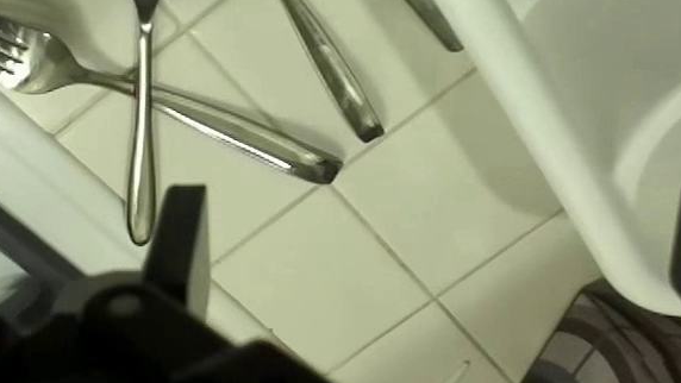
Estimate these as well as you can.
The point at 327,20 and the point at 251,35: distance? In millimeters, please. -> 37 mm.
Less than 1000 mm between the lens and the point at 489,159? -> Yes.
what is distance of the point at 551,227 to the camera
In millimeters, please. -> 517 mm.
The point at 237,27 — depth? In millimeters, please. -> 394 mm.
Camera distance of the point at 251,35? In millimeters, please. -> 399 mm.
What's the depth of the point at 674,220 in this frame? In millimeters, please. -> 393 mm.
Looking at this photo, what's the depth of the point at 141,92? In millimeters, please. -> 391 mm.
